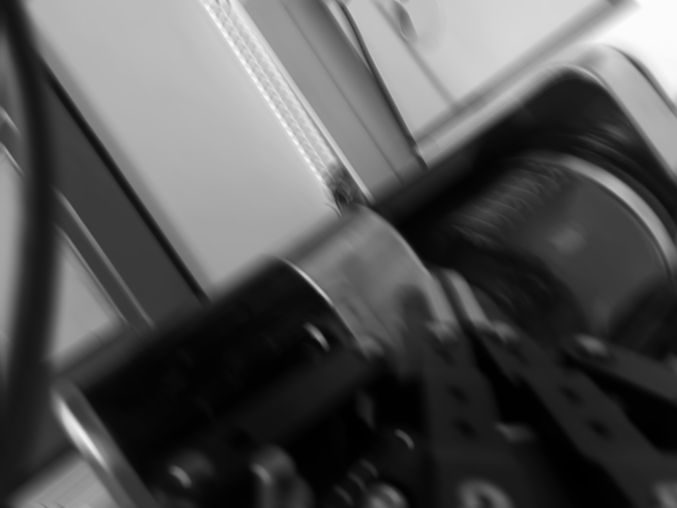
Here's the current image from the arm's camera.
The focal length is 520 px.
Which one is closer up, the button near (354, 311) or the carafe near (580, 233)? The button.
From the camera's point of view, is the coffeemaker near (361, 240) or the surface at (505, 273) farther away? The surface at (505, 273).
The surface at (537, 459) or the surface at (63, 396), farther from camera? The surface at (63, 396).
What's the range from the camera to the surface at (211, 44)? 64.2cm.
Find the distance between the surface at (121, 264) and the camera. 52.0cm.
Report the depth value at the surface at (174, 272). 54.1cm.
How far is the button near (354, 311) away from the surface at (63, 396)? 10.1cm.
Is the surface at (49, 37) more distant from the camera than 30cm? Yes.
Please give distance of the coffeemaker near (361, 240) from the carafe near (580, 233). 14.4cm.
